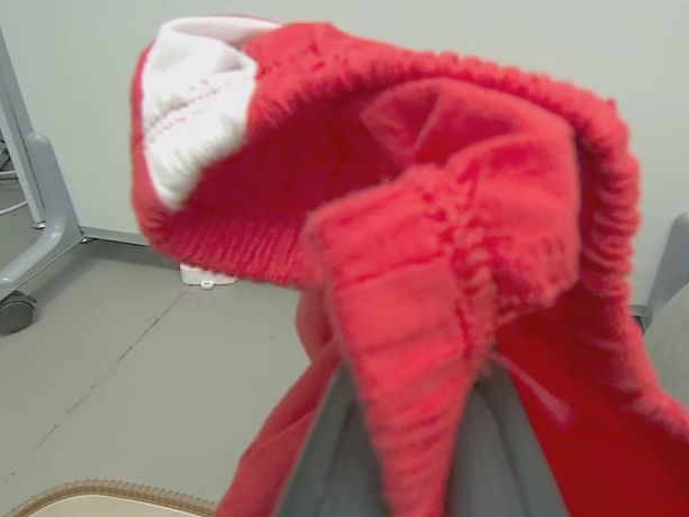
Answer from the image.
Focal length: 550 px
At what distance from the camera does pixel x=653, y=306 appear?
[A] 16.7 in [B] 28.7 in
B
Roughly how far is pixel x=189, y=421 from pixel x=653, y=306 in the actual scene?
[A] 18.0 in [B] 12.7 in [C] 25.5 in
C
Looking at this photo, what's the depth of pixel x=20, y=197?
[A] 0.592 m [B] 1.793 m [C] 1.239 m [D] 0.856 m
C
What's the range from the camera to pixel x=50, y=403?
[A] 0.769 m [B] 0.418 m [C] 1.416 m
A
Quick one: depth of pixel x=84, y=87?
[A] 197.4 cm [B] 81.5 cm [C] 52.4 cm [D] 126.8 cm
B
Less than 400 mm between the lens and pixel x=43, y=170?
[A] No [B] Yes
A
